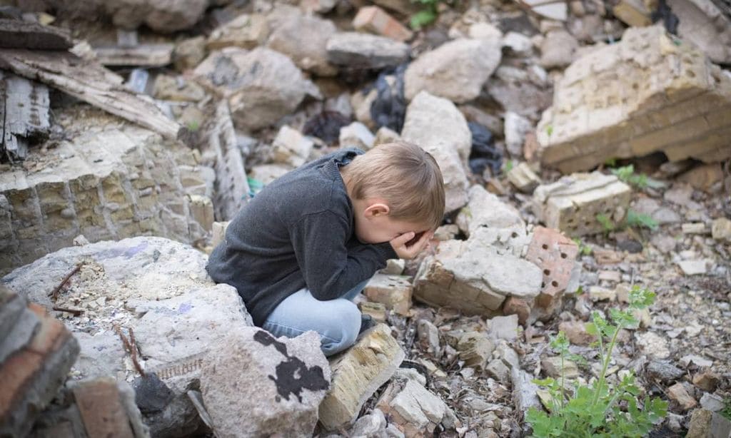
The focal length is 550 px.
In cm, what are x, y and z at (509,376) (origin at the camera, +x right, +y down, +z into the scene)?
(79, 86, 298)

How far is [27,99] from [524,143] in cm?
409

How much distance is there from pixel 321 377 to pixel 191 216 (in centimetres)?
198

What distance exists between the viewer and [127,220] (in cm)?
344

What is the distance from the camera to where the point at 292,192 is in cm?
232

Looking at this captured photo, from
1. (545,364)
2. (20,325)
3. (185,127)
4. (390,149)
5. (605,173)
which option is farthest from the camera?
(605,173)

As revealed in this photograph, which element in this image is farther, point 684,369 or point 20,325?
point 684,369

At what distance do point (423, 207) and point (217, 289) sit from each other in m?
1.03

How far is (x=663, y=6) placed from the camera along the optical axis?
18.4 feet

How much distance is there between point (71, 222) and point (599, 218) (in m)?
3.66

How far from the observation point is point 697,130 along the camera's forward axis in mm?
4484

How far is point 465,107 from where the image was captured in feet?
17.5

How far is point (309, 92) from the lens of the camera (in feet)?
18.3

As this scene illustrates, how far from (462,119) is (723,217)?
2259mm

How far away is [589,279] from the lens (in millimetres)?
3830

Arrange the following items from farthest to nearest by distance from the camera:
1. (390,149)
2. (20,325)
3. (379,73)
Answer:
(379,73)
(390,149)
(20,325)

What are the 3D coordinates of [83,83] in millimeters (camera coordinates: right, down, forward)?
(-2074, -994, 4008)

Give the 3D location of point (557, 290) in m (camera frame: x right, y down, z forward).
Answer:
(1.19, 0.45, 3.39)

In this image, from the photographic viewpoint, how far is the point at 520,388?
9.26ft

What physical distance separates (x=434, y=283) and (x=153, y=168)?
2.00 m

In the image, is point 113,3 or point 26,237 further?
point 113,3

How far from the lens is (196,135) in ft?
16.5

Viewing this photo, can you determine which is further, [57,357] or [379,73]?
[379,73]
